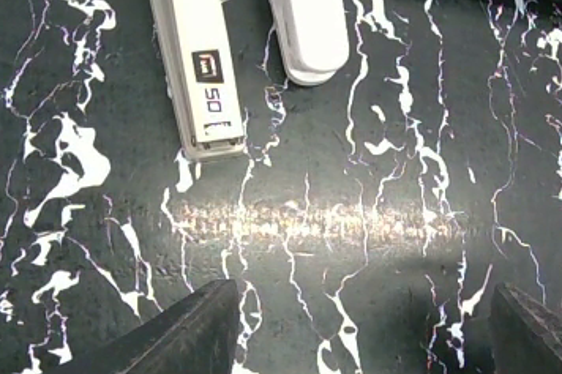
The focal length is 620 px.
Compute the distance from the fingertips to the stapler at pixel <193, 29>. 199mm.
